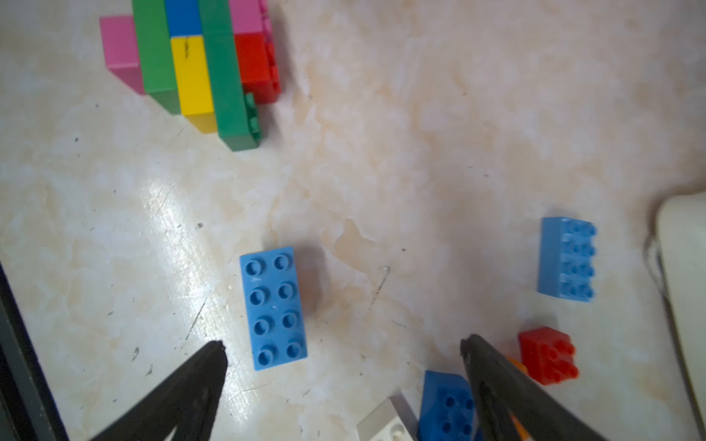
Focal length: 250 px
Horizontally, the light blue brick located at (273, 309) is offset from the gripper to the left.
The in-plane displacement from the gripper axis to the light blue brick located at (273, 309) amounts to 1.7 in to the left and 1.0 in down.
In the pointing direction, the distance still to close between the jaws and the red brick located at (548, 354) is 2.7 in.
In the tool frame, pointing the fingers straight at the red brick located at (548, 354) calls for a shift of 6.3 in to the right and 3.6 in down.
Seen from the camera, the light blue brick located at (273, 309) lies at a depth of 5.8 in.
